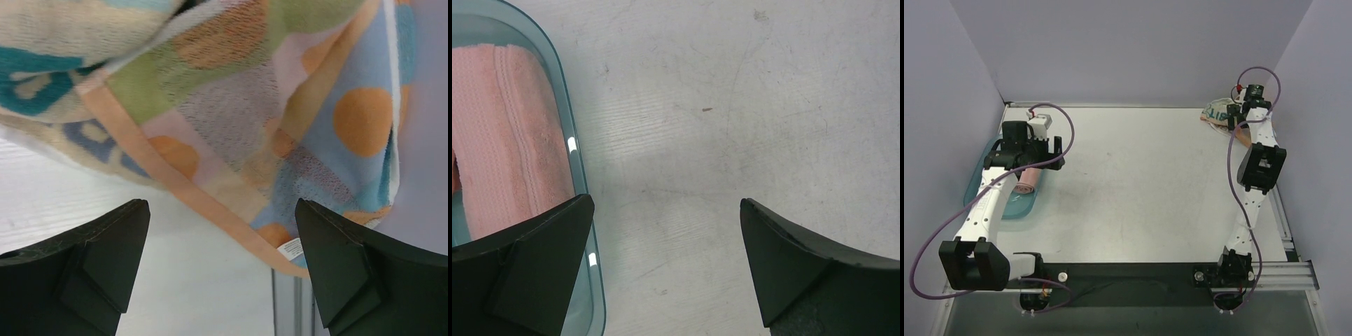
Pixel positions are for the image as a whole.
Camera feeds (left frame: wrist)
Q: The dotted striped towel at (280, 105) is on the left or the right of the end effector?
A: Right!
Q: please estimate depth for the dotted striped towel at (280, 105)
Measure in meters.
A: The camera is 0.176 metres from the dotted striped towel at (280, 105).
